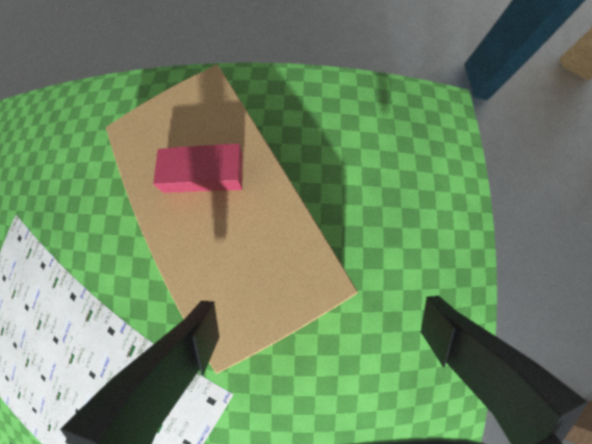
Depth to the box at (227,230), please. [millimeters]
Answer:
roughly 184 millimeters
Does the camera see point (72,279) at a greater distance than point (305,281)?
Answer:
yep
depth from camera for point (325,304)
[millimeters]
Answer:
roughly 177 millimeters
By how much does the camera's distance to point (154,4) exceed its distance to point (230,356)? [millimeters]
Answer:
roughly 1052 millimeters
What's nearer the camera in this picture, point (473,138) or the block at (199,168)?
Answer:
the block at (199,168)
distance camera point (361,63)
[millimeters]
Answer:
roughly 1157 millimeters
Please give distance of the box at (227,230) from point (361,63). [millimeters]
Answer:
roughly 1241 millimeters
